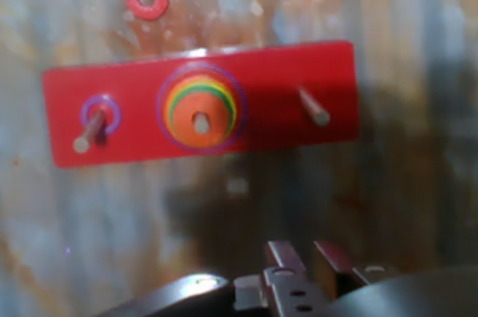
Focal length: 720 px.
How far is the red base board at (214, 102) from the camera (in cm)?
41.8
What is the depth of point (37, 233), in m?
0.44
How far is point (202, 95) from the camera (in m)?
0.37
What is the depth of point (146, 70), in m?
0.42
